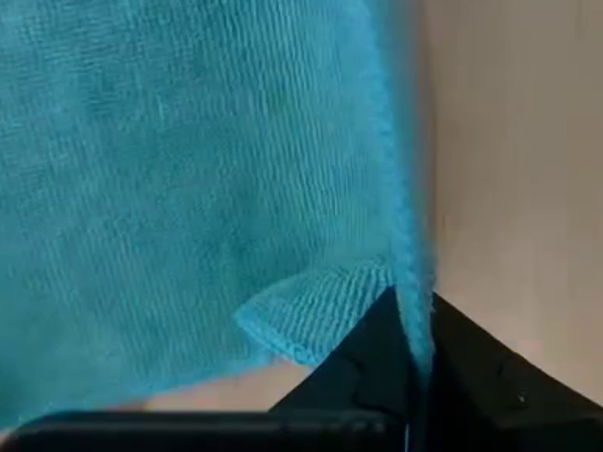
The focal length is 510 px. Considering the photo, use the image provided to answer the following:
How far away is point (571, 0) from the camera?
142mm

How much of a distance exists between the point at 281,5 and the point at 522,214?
0.314 feet

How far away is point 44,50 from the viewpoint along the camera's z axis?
13.8cm

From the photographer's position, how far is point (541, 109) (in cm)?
14.8

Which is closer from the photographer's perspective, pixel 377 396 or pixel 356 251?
pixel 377 396

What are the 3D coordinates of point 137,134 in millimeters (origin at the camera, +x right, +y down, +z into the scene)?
(-43, -24, 142)

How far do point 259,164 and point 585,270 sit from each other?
112 millimetres

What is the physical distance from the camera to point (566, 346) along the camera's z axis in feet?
0.54

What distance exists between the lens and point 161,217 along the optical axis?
0.483ft

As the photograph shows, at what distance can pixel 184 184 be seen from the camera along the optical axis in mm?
145

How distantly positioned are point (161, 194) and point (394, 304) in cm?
8.0

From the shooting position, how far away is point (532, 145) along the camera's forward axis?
150 millimetres

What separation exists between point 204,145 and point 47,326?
0.07 metres

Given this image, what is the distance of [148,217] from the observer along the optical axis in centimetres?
14.7

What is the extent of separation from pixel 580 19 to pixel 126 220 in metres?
0.15

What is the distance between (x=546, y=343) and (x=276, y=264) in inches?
3.79

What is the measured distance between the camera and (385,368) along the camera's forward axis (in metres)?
0.07

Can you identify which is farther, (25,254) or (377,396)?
(25,254)

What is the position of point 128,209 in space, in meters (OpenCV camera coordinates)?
(-0.047, -0.005, 0.147)

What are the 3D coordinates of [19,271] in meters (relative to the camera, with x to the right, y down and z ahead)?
(-0.079, 0.013, 0.154)

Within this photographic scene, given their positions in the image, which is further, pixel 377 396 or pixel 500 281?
pixel 500 281
